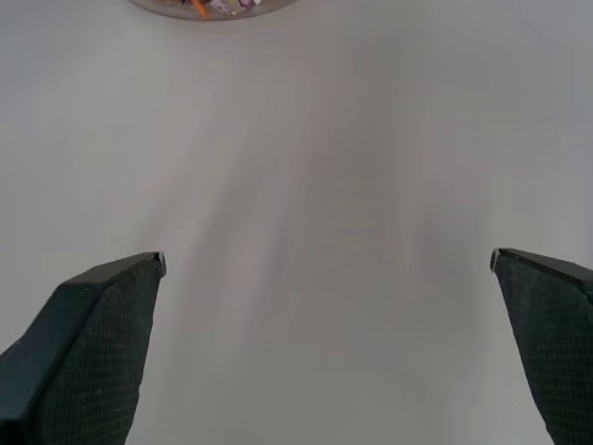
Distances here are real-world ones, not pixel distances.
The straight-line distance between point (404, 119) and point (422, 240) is 66 millimeters.
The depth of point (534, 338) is 86 millimeters.
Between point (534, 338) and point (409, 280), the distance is 81 millimeters.
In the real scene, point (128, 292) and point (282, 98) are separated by 161 millimeters, point to point.
